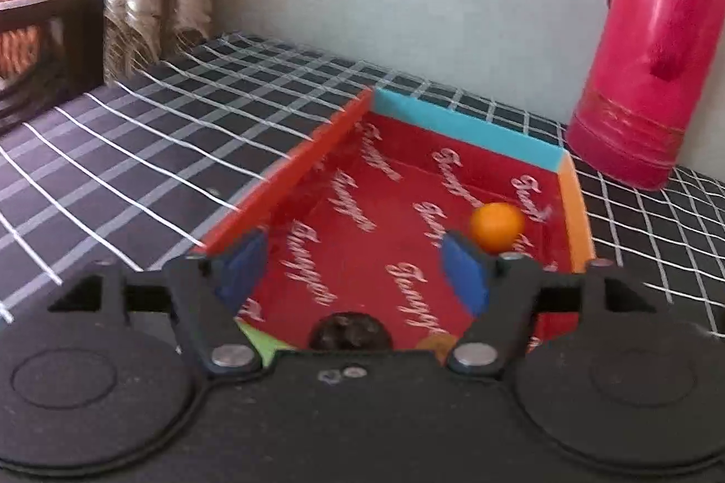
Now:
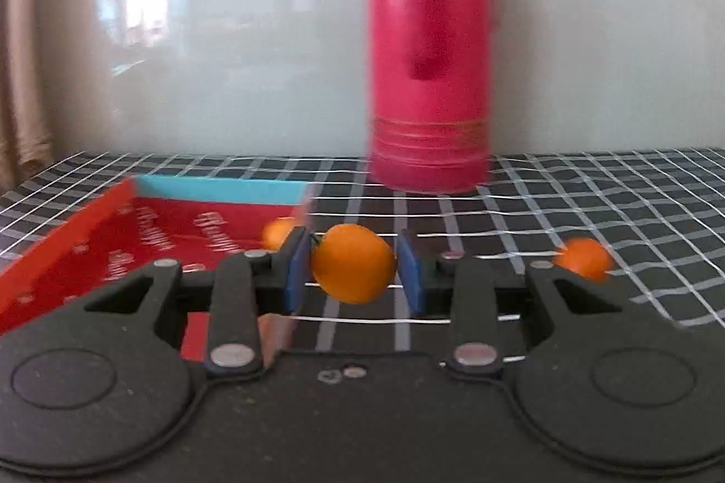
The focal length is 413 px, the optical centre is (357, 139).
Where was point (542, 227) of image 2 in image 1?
[711, 250]
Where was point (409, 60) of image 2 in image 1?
[658, 56]
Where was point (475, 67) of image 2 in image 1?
[697, 81]
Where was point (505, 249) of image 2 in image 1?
[690, 262]
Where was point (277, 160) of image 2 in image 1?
[476, 100]
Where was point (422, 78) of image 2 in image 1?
[660, 76]
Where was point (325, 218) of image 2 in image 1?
hidden
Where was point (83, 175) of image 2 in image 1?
[256, 59]
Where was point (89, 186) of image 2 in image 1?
[270, 75]
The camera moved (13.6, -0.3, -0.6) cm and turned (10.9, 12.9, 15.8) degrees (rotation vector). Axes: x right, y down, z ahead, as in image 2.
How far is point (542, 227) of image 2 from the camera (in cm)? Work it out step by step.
Same point in image 1: (711, 250)
Lens distortion: too large to triangulate
Estimated depth ≈ 34.7 cm
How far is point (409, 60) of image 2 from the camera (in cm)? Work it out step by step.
Same point in image 1: (658, 56)
Lens distortion: too large to triangulate
Estimated depth ≈ 39.4 cm
